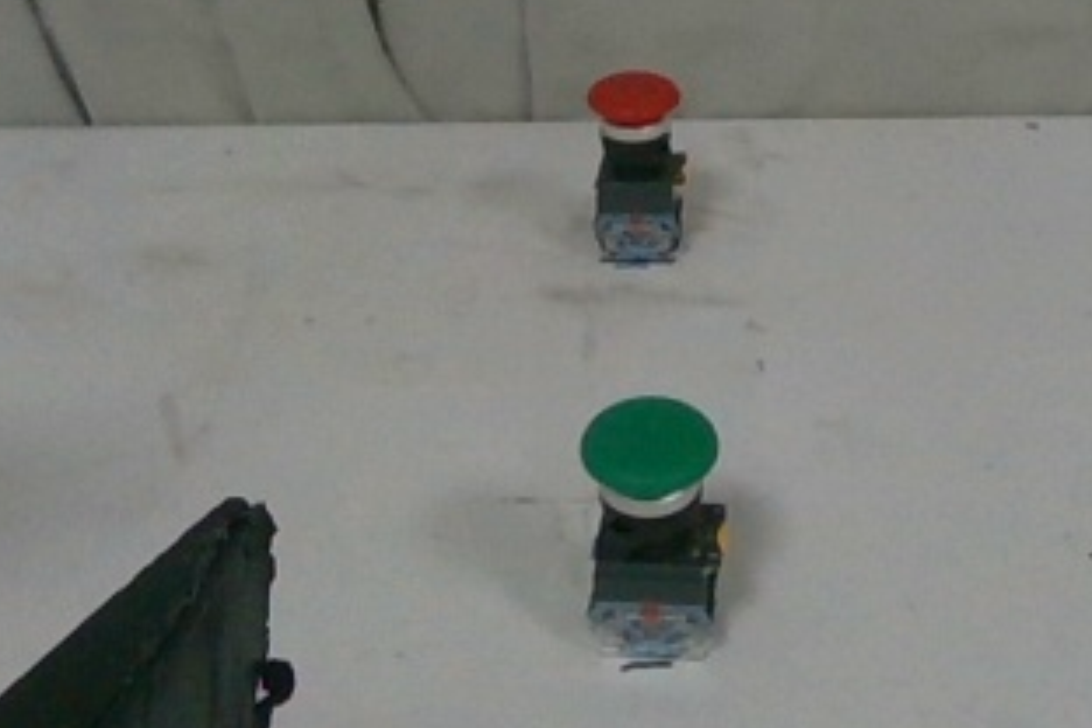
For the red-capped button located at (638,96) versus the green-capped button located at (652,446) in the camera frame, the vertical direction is up.
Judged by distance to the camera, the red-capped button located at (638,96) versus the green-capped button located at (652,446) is farther.
